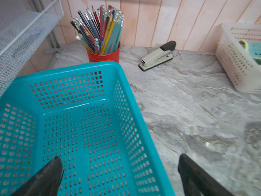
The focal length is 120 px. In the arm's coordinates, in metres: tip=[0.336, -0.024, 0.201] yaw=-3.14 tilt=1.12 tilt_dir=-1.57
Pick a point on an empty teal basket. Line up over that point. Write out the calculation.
Empty teal basket: at (71, 69)
Spot straight below the gripper: (118, 179)
Offset right in the picture ≈ -0.107 m
Offset up in the picture ≈ 0.188 m
Picture right, in the arm's axes = (cos(yaw), sin(yaw)) = (cos(-3.14), sin(-3.14)) = (-1.000, -0.002)
Picture up, in the arm's axes = (-sin(yaw), cos(yaw)) = (0.002, -1.000)
Move = offset right · picture right + offset up · picture up = -0.107 · (-1.000, -0.002) + 0.188 · (0.002, -1.000) = (0.107, -0.188) m
New position = tip + move = (0.336, -0.024) + (0.107, -0.188) = (0.443, -0.212) m
Distance to move = √(0.107² + (-0.188)²) = 0.216 m
Already lined up (within 0.02 m)? 0.216 ≥ 0.02, so no
